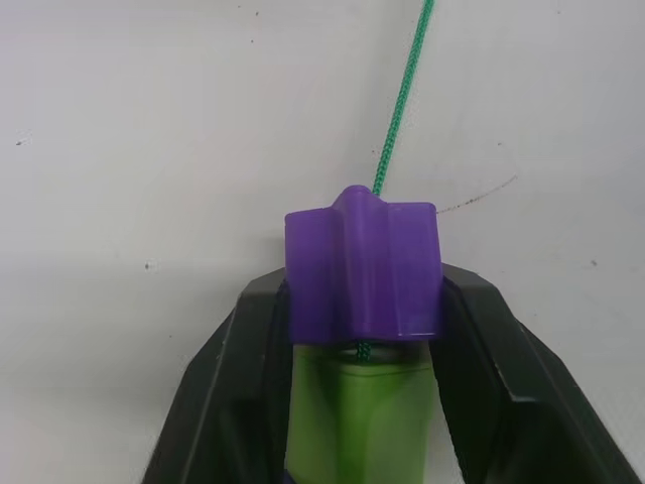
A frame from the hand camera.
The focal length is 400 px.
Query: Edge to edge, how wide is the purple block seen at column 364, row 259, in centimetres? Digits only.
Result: 3.2
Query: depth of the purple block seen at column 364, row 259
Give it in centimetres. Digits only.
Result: 7.8
